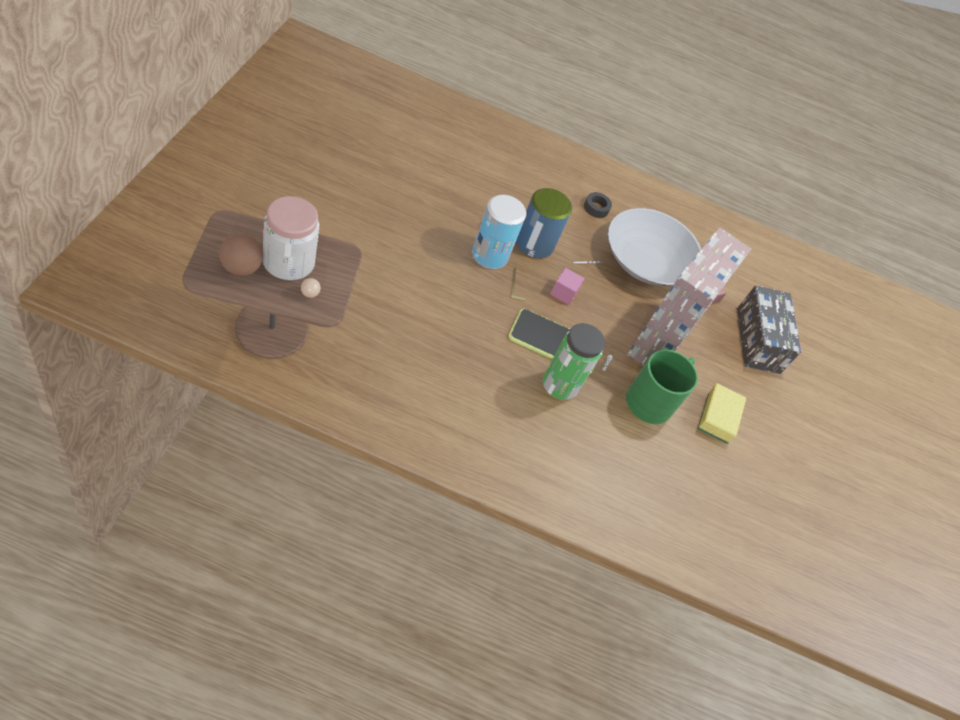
Is point column 483, row 180 more than 9.4 ft from where the picture was taken? Yes or no?
no

Has point column 259, row 421 got more than 20 ft of space between it and the camera? Yes or no?
no

Between the can seen at column 498, row 231 and point column 299, row 281, which is nearer the lens?
point column 299, row 281

Is the distance from the camera to the ball seen at column 241, row 254 greater than the distance to the box seen at column 690, row 295? Yes or no?
no

Measure how far the box seen at column 690, row 295 and the ball seen at column 241, row 254 are from each other.
Best guess: 2.2 ft.

Is it point column 494, row 244 or point column 343, row 582 that's farther from the camera?
Point column 343, row 582 is the farther one.

What's the range from the camera to point column 793, row 430?
Around 4.7 ft.

